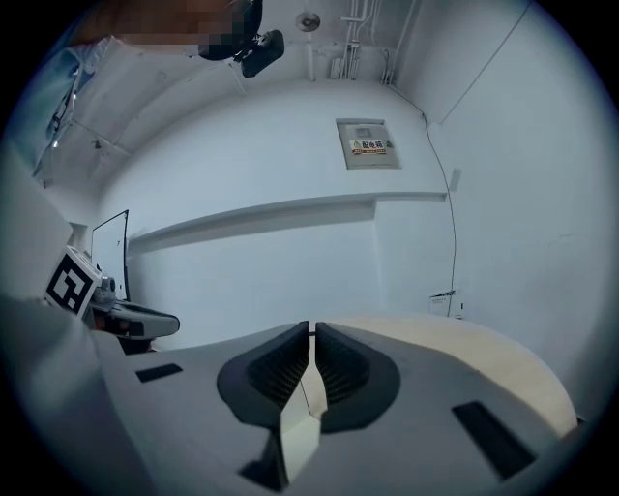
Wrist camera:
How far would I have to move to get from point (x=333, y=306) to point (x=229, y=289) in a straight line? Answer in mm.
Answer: 855 mm
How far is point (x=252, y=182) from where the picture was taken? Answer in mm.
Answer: 1021 mm
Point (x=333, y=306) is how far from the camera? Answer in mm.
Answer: 1086 mm
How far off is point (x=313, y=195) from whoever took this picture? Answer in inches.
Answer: 39.4 in
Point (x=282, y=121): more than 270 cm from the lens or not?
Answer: no
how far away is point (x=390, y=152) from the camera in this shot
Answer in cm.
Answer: 108.2 cm
